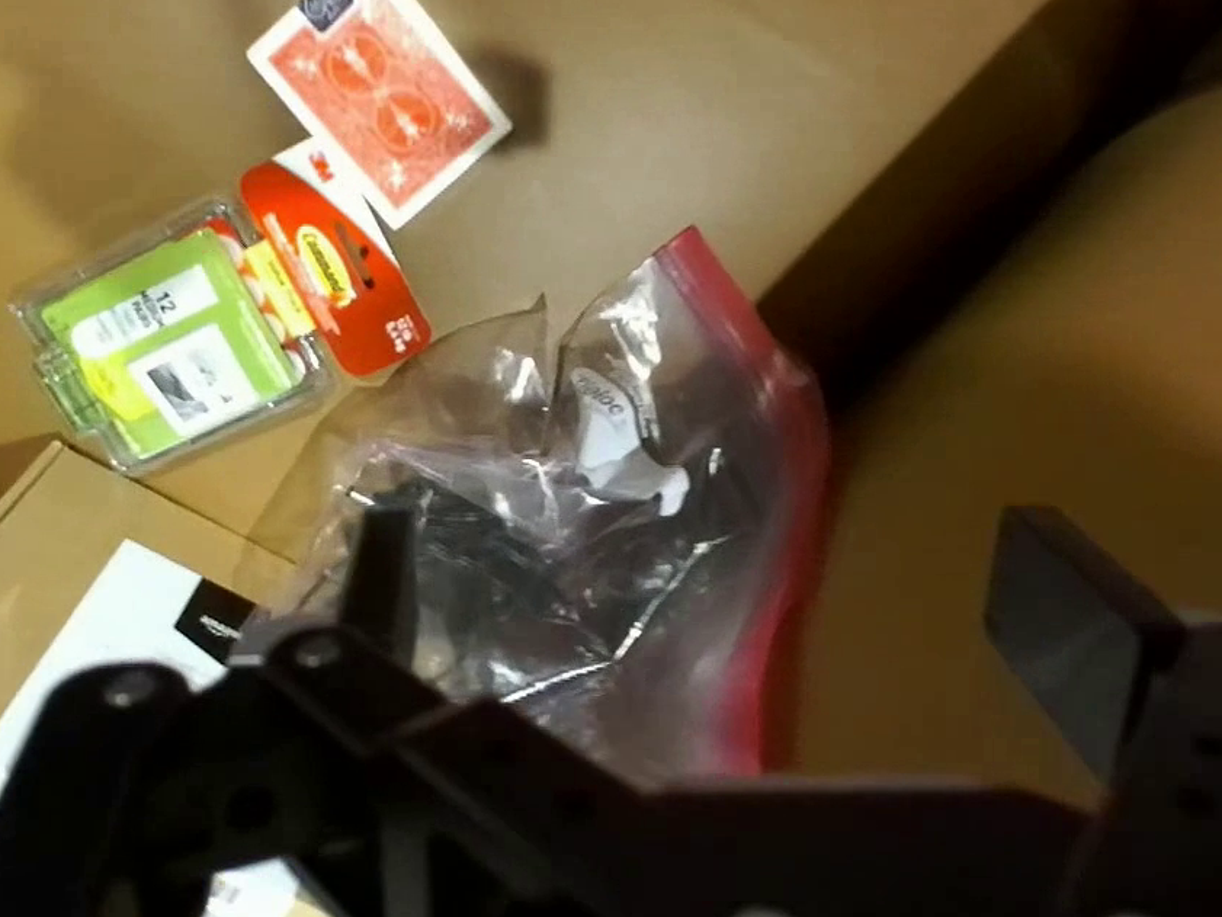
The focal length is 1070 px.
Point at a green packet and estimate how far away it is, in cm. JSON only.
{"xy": [172, 362], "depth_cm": 48.5}
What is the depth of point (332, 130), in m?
0.441
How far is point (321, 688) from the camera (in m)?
0.109
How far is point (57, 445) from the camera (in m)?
0.516
